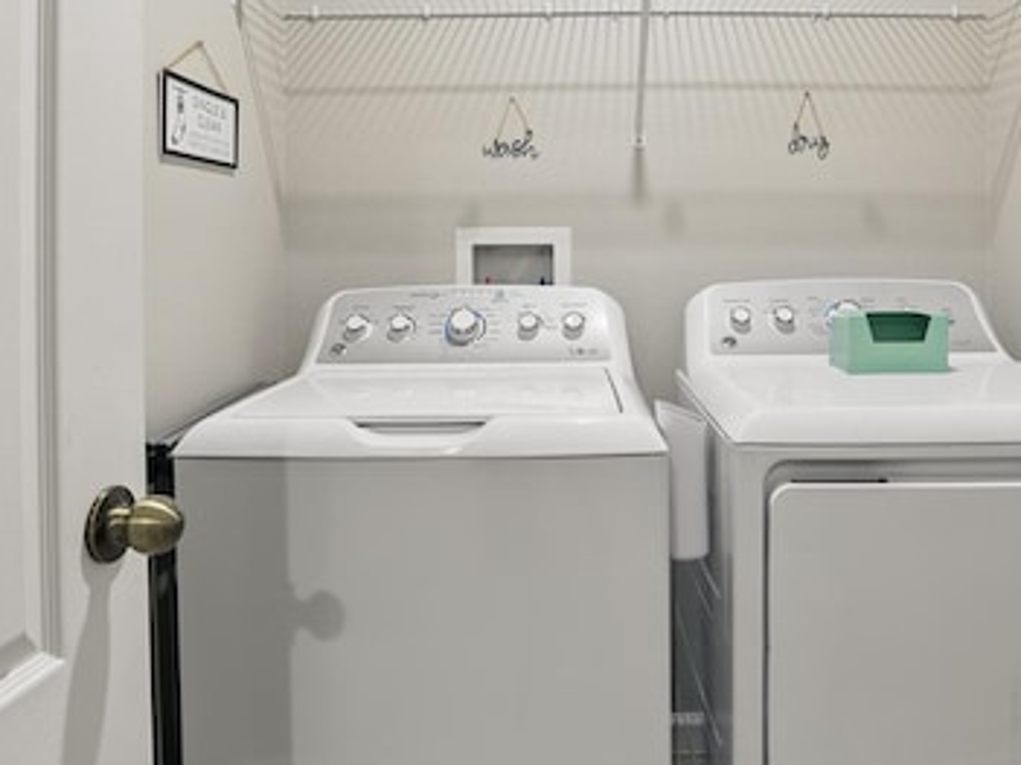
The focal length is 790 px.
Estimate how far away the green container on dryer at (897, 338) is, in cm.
153.7
